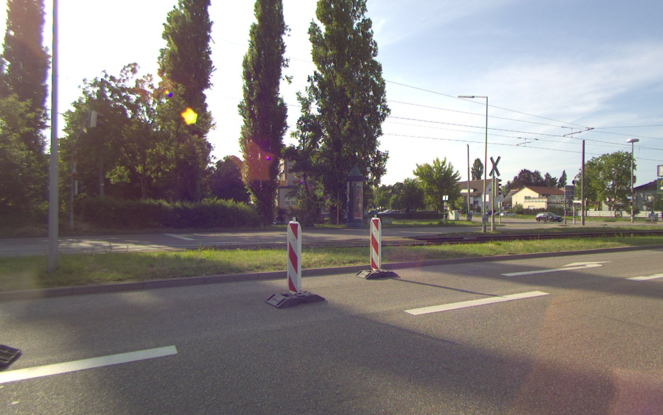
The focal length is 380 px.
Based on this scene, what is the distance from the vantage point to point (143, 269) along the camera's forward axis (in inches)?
286

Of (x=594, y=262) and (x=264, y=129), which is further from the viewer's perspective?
(x=264, y=129)

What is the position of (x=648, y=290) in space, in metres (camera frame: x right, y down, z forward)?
(5.64, 1.42, 6.67)

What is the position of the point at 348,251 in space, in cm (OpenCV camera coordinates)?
(43, 111, 1002)

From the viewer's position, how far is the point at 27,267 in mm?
7244

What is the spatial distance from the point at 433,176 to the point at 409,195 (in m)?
8.85

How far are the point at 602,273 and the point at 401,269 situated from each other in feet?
14.7

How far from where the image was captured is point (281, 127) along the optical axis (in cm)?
4294

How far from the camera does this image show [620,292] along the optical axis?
6574mm

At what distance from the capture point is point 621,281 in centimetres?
745

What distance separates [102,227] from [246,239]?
11.4m

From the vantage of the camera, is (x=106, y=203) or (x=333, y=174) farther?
(x=333, y=174)

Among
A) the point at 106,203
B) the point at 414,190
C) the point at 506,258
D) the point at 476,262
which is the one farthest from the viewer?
the point at 414,190

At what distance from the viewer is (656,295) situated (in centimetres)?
629

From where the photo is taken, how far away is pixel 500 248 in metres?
11.5

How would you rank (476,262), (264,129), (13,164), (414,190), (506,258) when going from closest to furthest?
1. (476,262)
2. (506,258)
3. (13,164)
4. (264,129)
5. (414,190)

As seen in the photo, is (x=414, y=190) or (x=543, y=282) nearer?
(x=543, y=282)

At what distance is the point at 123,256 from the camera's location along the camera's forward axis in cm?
933

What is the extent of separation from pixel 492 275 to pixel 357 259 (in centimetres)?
281

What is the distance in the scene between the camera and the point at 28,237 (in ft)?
61.1

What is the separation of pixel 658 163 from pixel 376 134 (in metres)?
26.6

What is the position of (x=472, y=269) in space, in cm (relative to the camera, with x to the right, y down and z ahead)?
(315, 133, 848)

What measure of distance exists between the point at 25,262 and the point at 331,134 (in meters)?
36.0
